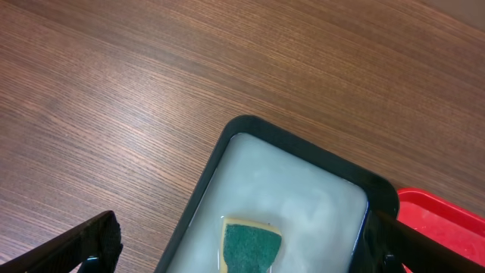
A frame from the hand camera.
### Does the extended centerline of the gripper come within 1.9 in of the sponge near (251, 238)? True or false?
false

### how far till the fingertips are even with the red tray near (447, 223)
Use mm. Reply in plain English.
Depth-wise, along the approach, the red tray near (447, 223) lies in front of the fingers by 136 mm.

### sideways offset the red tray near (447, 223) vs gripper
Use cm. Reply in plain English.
To be in line with the red tray near (447, 223), the fingertips should slide 23.4 cm right.

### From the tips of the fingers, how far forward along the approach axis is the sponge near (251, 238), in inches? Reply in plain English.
Projected onto the approach axis, the distance from the fingertips to the sponge near (251, 238) comes to 3.5 in.

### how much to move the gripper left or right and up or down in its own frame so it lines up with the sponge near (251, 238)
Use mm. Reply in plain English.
To line the gripper up with the sponge near (251, 238) in its own frame, it should move 9 mm right and 109 mm down.

